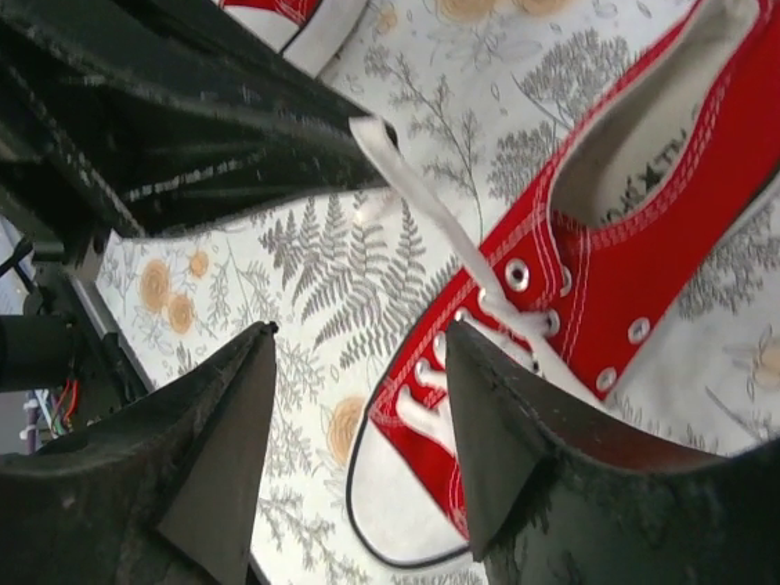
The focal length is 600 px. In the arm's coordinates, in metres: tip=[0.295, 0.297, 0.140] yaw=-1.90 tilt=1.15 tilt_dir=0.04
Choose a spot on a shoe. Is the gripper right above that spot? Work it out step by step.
Shoe: pixel (676, 159)
Spot straight below the gripper: (562, 336)
Error right in the picture ≈ 0.061 m
Error up in the picture ≈ 0.050 m
Picture right, in the arm's axes = (cos(yaw), sin(yaw)) = (cos(-1.90), sin(-1.90)) = (-0.323, -0.946)
Picture up, in the arm's axes = (-sin(yaw), cos(yaw)) = (0.946, -0.323)
Move = error right × picture right + error up × picture up = 0.061 × (-0.323, -0.946) + 0.050 × (0.946, -0.323) = (0.028, -0.074) m
Goal = tip + move = (0.295, 0.297) + (0.028, -0.074) = (0.323, 0.223) m
Length of the move = √(0.028² + (-0.074)²) = 0.079 m
Lined up (within 0.02 m)? 0.079 ≥ 0.02, so no
